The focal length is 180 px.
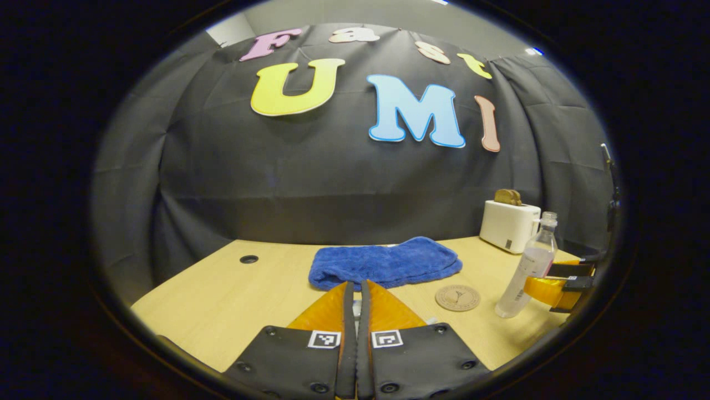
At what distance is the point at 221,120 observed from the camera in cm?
43.2

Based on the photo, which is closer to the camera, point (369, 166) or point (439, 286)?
point (439, 286)

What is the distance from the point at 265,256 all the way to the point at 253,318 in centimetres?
27.6

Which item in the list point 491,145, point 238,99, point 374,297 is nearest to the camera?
point 374,297

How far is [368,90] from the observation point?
1.677 feet

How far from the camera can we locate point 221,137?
0.446 m

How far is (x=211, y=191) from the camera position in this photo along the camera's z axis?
18.94 inches

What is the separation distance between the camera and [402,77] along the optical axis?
51.1 centimetres

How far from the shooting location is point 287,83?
0.468 meters

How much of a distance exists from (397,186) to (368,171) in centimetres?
11.2

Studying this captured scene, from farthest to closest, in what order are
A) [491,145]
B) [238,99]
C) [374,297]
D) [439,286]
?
1. [491,145]
2. [238,99]
3. [439,286]
4. [374,297]

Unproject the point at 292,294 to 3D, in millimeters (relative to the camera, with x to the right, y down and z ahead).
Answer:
(-123, 201, 291)

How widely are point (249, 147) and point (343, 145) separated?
0.313 meters

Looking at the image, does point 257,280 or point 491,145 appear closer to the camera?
point 257,280

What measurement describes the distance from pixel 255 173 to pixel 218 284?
39.4 centimetres

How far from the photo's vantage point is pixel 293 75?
466 millimetres

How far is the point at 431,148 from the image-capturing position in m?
0.554

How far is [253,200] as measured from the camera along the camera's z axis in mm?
521

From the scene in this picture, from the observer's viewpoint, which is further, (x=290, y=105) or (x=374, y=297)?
(x=290, y=105)

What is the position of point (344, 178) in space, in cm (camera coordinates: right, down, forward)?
(-3.3, -9.3, 54.5)

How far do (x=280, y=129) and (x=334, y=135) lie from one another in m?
0.179

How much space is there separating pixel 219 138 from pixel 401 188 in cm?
67.4

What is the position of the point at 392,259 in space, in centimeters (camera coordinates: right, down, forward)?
(8.8, 14.8, 39.4)
